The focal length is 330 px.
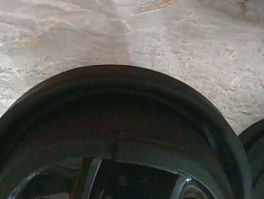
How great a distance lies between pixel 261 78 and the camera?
0.706ft

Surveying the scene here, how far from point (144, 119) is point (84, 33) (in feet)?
0.406

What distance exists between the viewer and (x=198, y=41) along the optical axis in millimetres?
205

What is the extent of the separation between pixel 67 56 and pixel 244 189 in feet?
0.440

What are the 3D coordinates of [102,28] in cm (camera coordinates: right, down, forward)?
(-1.8, -4.2, 19.6)

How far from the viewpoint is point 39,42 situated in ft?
0.636

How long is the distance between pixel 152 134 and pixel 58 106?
0.027 meters

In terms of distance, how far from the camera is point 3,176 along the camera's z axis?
0.266 ft

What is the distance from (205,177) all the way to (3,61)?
15.4cm

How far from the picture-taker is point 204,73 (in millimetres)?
210

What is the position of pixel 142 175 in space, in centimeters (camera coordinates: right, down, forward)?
(0.3, 1.9, 8.0)

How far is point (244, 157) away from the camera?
0.324ft

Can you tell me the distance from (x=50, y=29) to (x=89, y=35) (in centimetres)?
2.3

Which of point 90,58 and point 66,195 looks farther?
point 90,58

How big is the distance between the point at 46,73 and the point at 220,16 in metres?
0.113

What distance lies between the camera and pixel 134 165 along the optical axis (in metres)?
0.080

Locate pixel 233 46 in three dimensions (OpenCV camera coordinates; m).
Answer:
(0.064, -0.033, 0.208)

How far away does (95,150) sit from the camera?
0.249ft

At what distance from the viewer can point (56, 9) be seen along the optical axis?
0.626ft

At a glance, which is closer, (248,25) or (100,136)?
(100,136)
